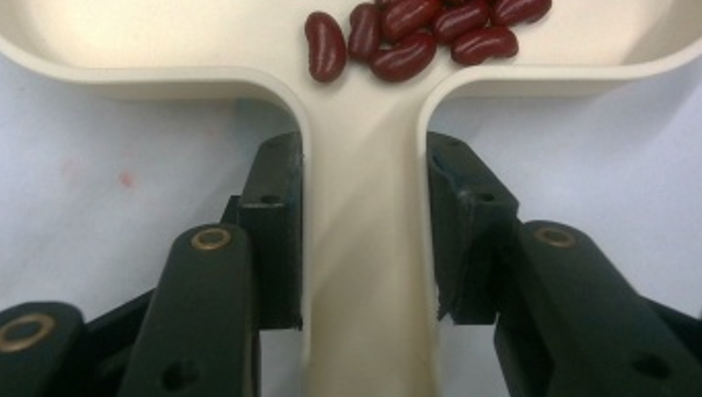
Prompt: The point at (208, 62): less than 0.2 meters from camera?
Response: Yes

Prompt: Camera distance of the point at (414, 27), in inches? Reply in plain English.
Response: The distance from the camera to the point at (414, 27) is 4.0 inches.

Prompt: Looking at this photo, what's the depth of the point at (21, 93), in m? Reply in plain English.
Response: In camera coordinates, the point at (21, 93) has a depth of 0.110 meters.

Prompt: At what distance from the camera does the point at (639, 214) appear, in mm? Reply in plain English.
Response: In camera coordinates, the point at (639, 214) has a depth of 115 millimeters.

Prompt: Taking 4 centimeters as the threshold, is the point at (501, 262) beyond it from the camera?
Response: Yes

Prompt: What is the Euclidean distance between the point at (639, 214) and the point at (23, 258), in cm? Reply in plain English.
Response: The point at (639, 214) and the point at (23, 258) are 15.4 centimeters apart.

